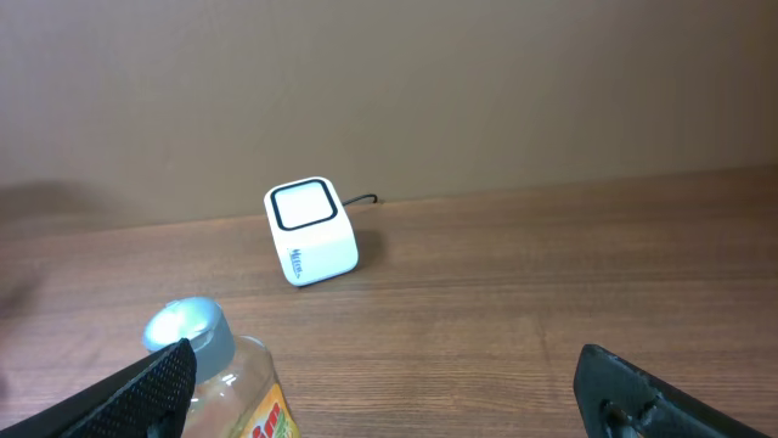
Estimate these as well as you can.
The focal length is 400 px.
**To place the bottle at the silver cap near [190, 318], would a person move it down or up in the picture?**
Up.

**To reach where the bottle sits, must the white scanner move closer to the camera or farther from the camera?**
Closer.

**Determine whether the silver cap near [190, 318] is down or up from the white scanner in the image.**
Down.

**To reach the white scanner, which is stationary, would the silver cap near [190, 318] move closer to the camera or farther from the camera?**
Farther.

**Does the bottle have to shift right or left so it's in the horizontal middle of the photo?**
Right.

